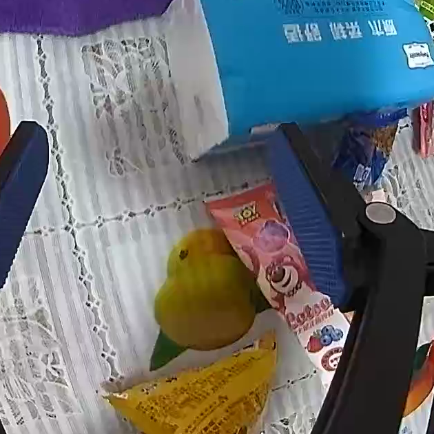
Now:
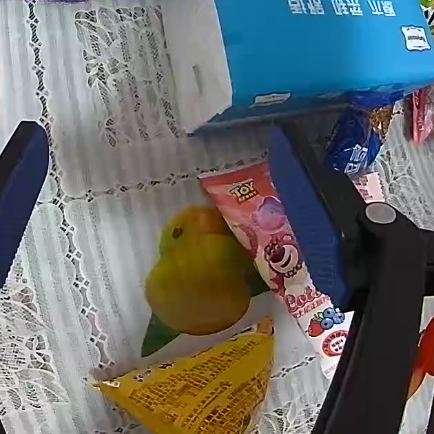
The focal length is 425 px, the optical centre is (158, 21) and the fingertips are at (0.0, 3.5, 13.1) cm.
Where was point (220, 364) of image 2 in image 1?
[220, 378]
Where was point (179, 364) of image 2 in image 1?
[183, 377]
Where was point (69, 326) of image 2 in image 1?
[82, 343]
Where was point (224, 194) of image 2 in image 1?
[228, 217]
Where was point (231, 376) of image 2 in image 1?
[229, 390]
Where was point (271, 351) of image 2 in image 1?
[272, 366]
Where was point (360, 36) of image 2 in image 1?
[360, 58]
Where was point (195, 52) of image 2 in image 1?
[196, 83]
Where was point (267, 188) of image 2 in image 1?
[269, 210]
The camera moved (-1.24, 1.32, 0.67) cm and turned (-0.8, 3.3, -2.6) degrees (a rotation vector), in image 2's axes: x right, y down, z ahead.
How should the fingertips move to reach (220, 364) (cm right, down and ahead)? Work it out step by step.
Match in image 1: (220, 378)
Lens distortion: significant, but it mostly cancels in the depth
Without the rotation = (220, 378) rotated by (0.8, -3.3, 2.6) degrees = (179, 368)
Shift in x = 179 - 220 = -41 px
Pixels from centre = 179 - 158 = 21 px
Depth = (focal length * move right - pixels from centre * move ahead) / shift = (425 * (-1.24) - 21 * 0.67) / (-41) = (-527 - 14.07) / (-41) = -541.07 / (-41) = 13.2 cm
Right of the camera: about 2.5 cm
Down from the camera: about 14.2 cm
Offset = (right, down, depth) - fingertips = (2.5, 14.2, 13.2) - (0.0, 3.5, 13.1) = (2.5, 10.7, 0.1) cm
Would the fingertips close on that exact spot? no
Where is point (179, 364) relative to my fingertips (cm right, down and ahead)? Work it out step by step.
Match in image 1: (183, 377)
Lens distortion: too large to triangulate
Estimated depth: about 13.2 cm
Right of the camera: about 0.8 cm
Down from the camera: about 14.0 cm
Offset = (right, down, depth) - fingertips = (0.8, 14.0, 13.2) - (0.0, 3.5, 13.1) = (0.8, 10.5, 0.1) cm
Would the fingertips close on that exact spot? no
